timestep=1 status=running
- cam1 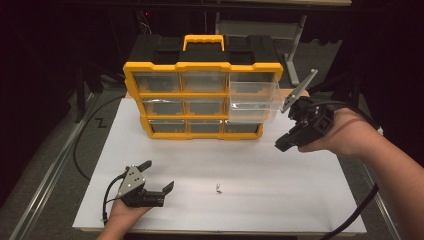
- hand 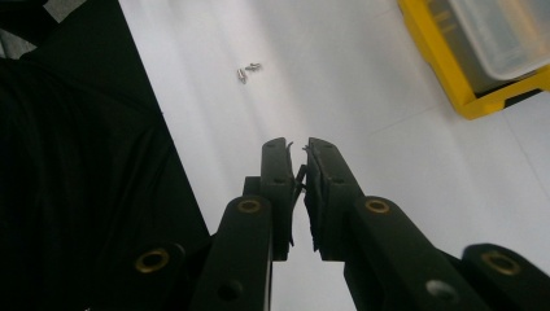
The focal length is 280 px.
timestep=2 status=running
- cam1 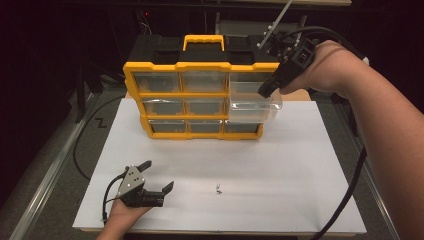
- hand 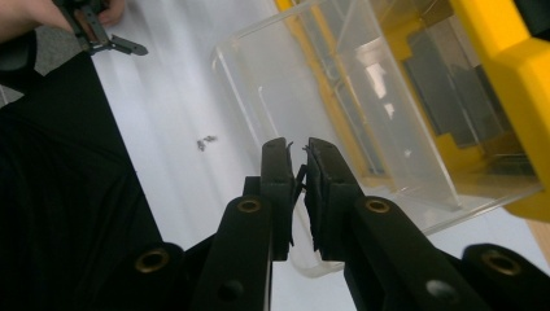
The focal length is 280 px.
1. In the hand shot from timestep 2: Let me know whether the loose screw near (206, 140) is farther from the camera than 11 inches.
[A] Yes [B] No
[A] Yes
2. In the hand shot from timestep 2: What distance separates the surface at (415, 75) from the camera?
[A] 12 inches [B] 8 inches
[B] 8 inches
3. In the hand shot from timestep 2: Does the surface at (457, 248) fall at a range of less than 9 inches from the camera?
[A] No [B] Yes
[A] No
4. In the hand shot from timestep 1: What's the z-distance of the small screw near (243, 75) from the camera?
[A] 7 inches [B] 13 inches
[B] 13 inches
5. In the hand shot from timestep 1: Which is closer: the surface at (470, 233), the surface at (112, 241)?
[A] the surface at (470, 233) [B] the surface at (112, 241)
[A] the surface at (470, 233)
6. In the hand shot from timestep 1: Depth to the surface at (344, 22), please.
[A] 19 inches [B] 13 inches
[B] 13 inches
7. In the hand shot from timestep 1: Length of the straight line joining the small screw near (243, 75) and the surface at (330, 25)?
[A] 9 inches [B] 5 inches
[B] 5 inches
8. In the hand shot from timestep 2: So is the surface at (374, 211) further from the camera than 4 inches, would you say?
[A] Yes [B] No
[B] No
